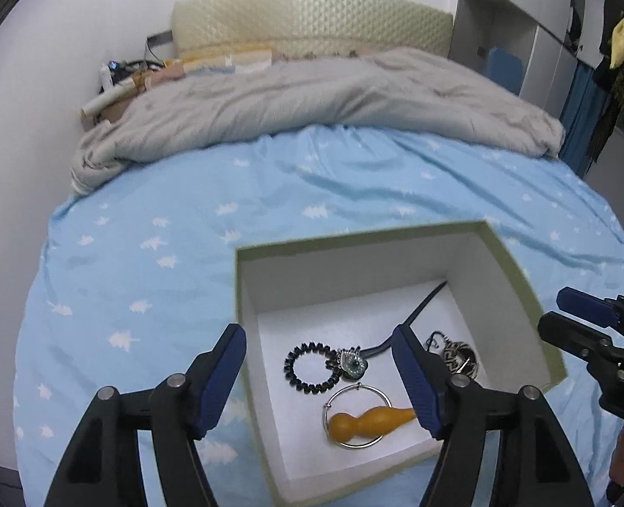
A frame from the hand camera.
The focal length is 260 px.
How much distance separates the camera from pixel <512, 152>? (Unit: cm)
Its depth is about 59.2 centimeters.

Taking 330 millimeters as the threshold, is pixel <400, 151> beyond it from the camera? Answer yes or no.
yes

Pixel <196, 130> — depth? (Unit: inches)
18.6 inches, roughly.

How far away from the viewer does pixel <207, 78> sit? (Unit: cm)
Close to 77.9 centimeters.

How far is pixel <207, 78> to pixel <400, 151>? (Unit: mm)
I'd say 782 millimeters.

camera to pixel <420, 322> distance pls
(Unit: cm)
I'd estimate 27.1 centimeters.

